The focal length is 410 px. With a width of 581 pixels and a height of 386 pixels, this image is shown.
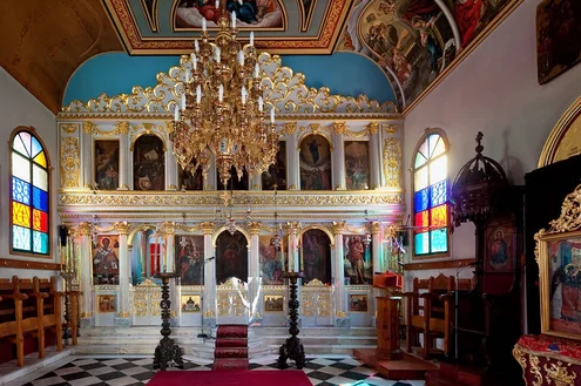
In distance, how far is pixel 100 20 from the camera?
388 inches

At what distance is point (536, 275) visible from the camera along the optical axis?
5770 millimetres

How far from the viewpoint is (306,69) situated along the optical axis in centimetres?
1171

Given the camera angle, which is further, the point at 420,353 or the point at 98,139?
the point at 98,139

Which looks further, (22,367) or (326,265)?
(326,265)

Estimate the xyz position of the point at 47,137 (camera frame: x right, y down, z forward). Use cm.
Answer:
(-626, -142, 1067)

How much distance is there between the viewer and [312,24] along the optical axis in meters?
10.4

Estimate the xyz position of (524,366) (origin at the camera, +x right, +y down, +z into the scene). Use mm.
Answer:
(2772, 2061, 4922)

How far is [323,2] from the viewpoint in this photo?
31.2 feet

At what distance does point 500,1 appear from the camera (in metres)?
6.79

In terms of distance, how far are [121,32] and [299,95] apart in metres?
4.78

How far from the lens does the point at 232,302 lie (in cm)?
1088

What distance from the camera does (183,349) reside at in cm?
928

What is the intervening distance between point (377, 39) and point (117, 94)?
7.16 m

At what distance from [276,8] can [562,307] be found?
333 inches

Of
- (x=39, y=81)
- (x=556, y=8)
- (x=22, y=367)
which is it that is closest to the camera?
(x=556, y=8)

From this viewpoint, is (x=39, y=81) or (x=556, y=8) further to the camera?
(x=39, y=81)

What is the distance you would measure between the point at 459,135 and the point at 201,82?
207 inches

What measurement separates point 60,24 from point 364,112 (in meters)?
7.84

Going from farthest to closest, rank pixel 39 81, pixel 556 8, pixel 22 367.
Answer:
pixel 39 81, pixel 22 367, pixel 556 8

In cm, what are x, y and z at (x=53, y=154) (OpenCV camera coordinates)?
(-627, -102, 1095)

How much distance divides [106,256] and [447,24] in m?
9.90

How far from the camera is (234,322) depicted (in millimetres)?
10834
